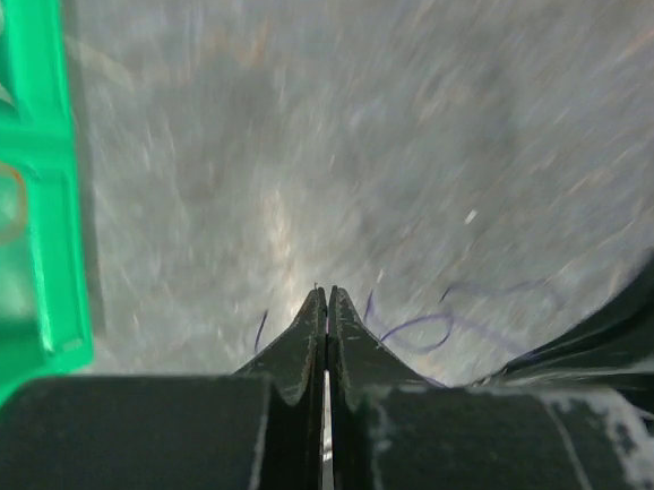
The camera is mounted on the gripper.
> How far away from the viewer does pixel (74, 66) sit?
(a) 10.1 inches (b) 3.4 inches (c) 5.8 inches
a
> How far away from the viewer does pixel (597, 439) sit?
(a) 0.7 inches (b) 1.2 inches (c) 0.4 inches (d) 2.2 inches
b
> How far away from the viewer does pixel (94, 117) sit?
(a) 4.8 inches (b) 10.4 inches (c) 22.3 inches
b
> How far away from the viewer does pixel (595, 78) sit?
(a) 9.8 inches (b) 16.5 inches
b
